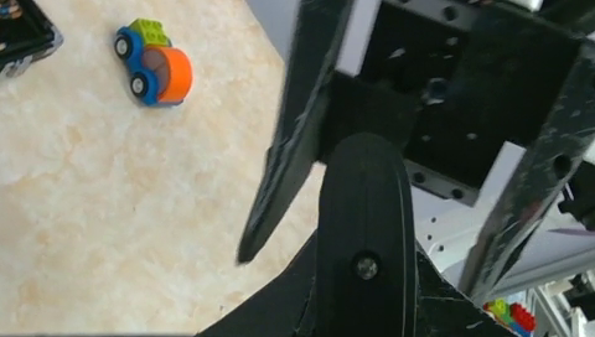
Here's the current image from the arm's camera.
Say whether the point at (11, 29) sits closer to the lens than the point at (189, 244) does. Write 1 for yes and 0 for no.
1
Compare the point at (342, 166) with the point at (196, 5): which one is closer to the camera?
The point at (342, 166)
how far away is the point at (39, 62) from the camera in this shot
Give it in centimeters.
55.3 centimetres
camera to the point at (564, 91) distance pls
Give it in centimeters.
18.6 centimetres
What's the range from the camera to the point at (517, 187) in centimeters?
19.1 centimetres
